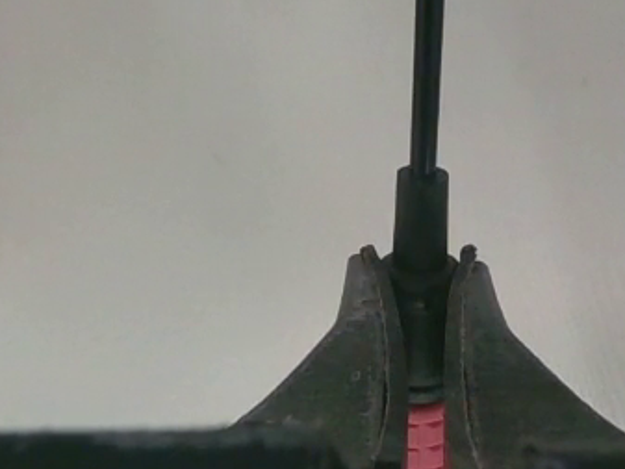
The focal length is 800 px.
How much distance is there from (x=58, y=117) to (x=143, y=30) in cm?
4.9

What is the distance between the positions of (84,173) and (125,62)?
0.05m

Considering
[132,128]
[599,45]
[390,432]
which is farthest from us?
[132,128]

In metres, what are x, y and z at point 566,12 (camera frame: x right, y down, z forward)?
(0.080, -0.071, 0.241)

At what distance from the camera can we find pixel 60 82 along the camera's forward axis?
301 millimetres

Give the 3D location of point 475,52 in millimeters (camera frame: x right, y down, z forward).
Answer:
(54, -60, 255)

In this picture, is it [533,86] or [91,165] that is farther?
[91,165]

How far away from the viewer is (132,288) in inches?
12.88

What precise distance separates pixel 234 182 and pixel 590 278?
0.13m

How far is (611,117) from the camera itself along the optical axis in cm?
25.0

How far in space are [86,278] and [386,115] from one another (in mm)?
140

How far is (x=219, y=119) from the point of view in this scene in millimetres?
289

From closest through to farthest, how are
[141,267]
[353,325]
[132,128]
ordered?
[353,325]
[132,128]
[141,267]

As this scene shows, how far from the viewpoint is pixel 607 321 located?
0.910 ft

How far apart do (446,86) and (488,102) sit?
0.01 metres

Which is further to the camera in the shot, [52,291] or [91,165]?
[52,291]

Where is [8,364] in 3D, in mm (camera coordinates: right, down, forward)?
(-124, 53, 359)

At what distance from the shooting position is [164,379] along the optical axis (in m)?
0.34

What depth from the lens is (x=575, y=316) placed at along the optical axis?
0.919 feet

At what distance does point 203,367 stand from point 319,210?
3.41 inches

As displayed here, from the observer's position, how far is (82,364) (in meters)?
0.35

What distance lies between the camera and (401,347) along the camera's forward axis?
0.10 m
